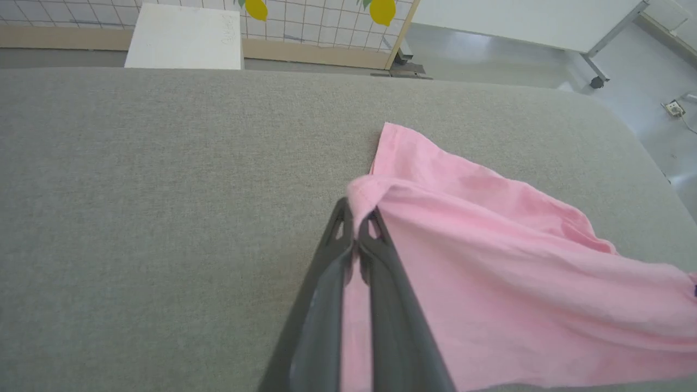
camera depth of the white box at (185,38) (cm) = 57.3
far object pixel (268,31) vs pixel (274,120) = pixel (268,31)
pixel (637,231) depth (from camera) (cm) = 32.9
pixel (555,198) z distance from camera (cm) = 30.7
